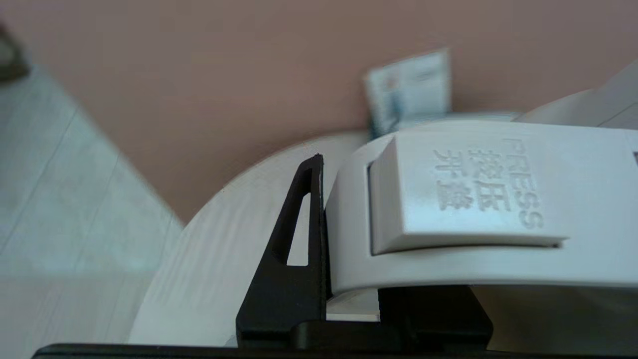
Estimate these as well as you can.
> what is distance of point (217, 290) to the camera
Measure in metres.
In this image, the depth of point (217, 290) is roughly 0.394 metres.
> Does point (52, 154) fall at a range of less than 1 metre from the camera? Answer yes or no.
no
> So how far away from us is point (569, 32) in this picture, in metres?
From where the picture was taken, point (569, 32) is about 0.373 metres away.
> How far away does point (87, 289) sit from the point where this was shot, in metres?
Point (87, 289) appears at a camera distance of 1.140 metres.
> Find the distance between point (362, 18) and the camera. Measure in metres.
The scene depth at point (362, 18) is 0.352 metres.
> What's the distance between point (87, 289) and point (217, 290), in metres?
distance from point (87, 289) to point (217, 290) is roughly 1.057 metres
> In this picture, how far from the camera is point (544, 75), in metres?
Point (544, 75) appears at a camera distance of 0.432 metres.
